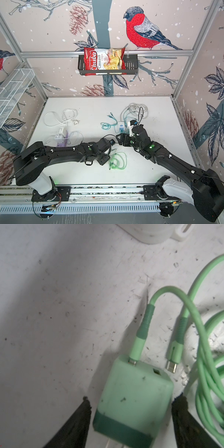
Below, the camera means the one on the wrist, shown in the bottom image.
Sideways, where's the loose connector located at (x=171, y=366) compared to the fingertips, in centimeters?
3.3 cm to the right
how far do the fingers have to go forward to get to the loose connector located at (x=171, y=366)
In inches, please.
0.6 in
